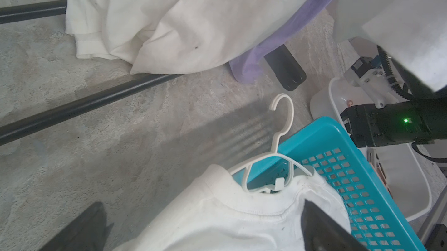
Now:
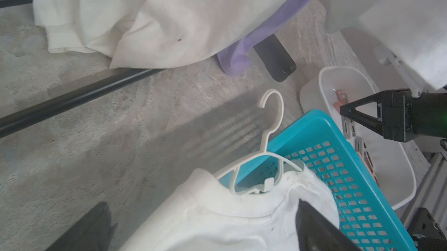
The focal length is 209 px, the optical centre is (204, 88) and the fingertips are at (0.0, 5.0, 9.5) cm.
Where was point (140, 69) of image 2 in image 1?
[158, 75]
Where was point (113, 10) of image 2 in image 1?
[135, 21]
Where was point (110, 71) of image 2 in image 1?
[131, 76]
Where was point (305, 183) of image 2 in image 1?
[315, 188]
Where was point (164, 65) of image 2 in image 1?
[181, 71]
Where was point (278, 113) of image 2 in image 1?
[289, 117]
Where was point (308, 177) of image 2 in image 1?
[318, 182]
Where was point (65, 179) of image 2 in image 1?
[87, 174]
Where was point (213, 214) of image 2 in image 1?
[226, 208]
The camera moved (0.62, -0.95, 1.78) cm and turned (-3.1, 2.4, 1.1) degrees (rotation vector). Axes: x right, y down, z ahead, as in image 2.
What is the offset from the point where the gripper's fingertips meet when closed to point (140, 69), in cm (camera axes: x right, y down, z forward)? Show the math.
Match in image 1: (158, 75)
Lens distortion: small
Corrected for the turn = (158, 75) rotated by (3.1, -2.4, -1.1) degrees = (148, 64)
Disparity in x = 148 - 140 = 8 px, too small to triangulate
Depth ~ 30.7 cm
Right of the camera ~ -9.5 cm
Down from the camera ~ -2.6 cm
From the fingertips = (right, down, depth) - fingertips = (-9.5, -2.6, 30.7) - (0.0, 5.0, 9.5) = (-9.5, -7.6, 21.2) cm
Between the fingers? no
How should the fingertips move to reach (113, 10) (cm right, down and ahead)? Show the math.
Match in image 1: (135, 21)
Lens distortion: small
Corrected for the turn = (135, 21) rotated by (3.1, -2.4, -1.1) degrees = (122, 9)
Disparity in x = 122 - 113 = 9 px, too small to triangulate
Depth ~ 27.9 cm
Right of the camera ~ -12.2 cm
Down from the camera ~ -9.8 cm
From the fingertips = (right, down, depth) - fingertips = (-12.2, -9.8, 27.9) - (0.0, 5.0, 9.5) = (-12.2, -14.8, 18.4) cm
Between the fingers? no
